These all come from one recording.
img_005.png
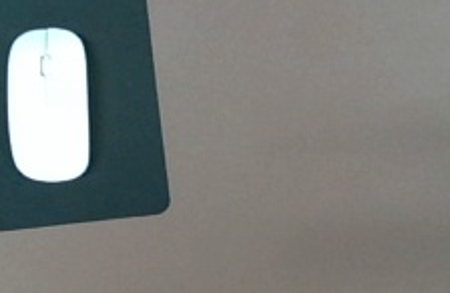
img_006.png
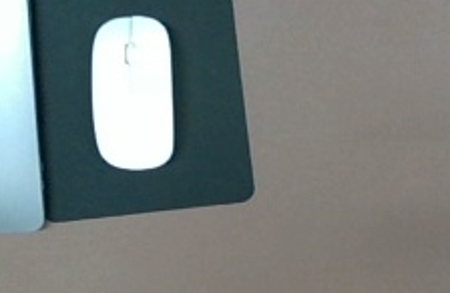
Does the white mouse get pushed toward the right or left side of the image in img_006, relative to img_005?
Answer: right
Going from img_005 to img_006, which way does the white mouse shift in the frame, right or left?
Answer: right
